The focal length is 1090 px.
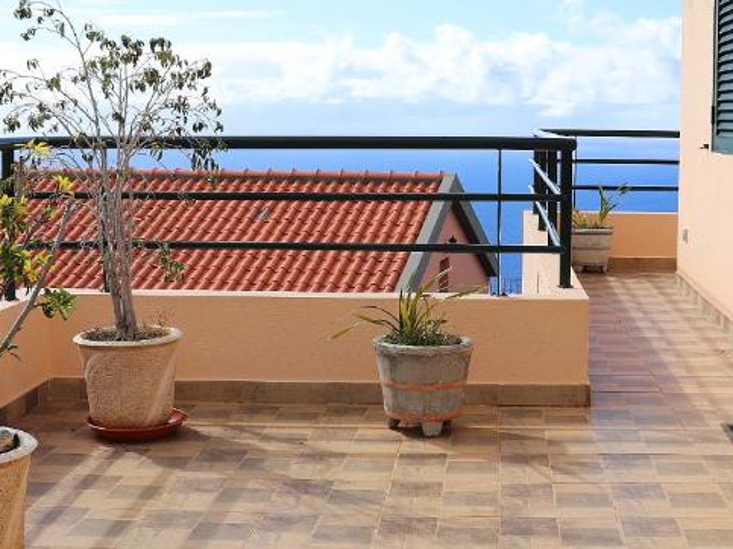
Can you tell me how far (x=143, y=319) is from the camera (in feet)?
17.1

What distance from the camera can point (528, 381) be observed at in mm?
5070

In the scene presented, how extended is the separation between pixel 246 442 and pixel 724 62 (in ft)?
13.7

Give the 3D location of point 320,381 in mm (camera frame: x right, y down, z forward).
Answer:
(-211, 503, 5156)

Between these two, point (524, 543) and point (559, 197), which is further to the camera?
point (559, 197)

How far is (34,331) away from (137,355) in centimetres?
89

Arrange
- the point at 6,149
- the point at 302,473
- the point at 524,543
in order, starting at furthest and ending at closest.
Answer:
the point at 6,149 → the point at 302,473 → the point at 524,543

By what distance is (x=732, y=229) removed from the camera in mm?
6713

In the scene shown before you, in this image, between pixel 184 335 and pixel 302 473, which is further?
pixel 184 335

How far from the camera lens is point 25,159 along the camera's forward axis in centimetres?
416

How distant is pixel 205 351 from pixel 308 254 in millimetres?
6955

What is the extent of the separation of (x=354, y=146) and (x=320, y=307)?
77cm

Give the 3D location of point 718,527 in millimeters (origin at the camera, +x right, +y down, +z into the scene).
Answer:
(1136, 815, 3463)

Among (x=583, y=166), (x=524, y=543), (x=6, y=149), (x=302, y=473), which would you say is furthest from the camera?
(x=583, y=166)

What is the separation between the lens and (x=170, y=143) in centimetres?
494

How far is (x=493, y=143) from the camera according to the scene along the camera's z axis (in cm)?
518

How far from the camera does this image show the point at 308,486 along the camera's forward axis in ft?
13.0

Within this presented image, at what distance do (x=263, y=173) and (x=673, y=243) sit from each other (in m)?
4.29

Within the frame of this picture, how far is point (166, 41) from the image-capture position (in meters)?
4.71

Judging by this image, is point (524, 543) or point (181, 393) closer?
point (524, 543)

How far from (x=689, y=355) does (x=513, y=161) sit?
149 cm

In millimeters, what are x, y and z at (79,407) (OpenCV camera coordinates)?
(-1321, 611, 5127)

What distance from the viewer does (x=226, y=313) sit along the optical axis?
17.1 feet
